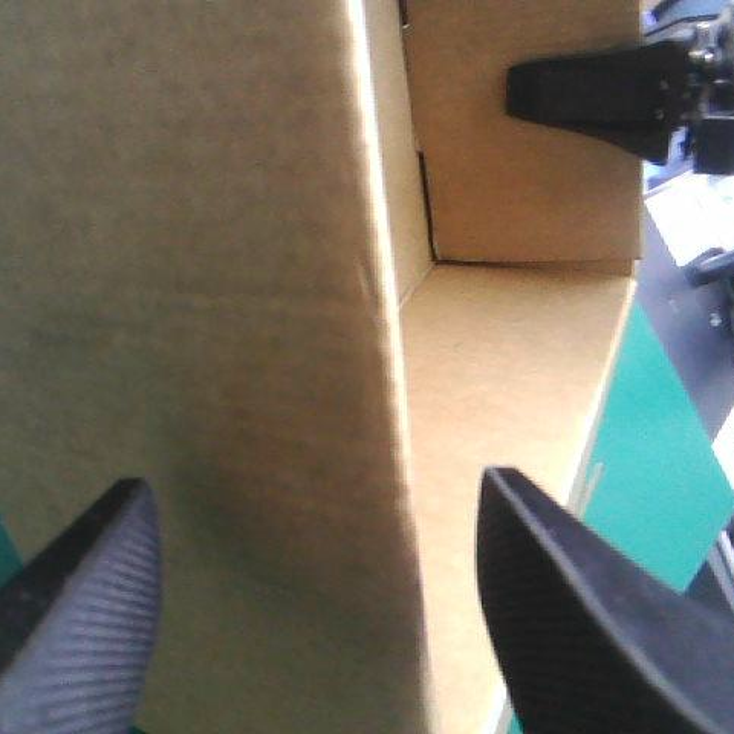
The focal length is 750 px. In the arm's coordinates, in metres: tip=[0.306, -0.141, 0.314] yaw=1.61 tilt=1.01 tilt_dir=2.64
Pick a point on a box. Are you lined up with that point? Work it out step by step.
Box: pixel (175, 268)
Spot straight below the gripper: (320, 527)
Offset right in the picture ≈ -0.034 m
Offset up in the picture ≈ 0.032 m
Picture right, in the arm's axes = (cos(yaw), sin(yaw)) = (cos(1.61), sin(1.61)) = (-0.039, 0.999)
Picture up, in the arm's axes = (-sin(yaw), cos(yaw)) = (-0.999, -0.039)
Move = offset right × picture right + offset up × picture up = -0.034 × (-0.039, 0.999) + 0.032 × (-0.999, -0.039) = (-0.031, -0.035) m
Goal = tip + move = (0.306, -0.141) + (-0.031, -0.035) = (0.275, -0.176) m
Length of the move = √((-0.031)² + (-0.035)²) = 0.047 m
Lined up (within 0.02 m)? 0.047 ≥ 0.02, so no
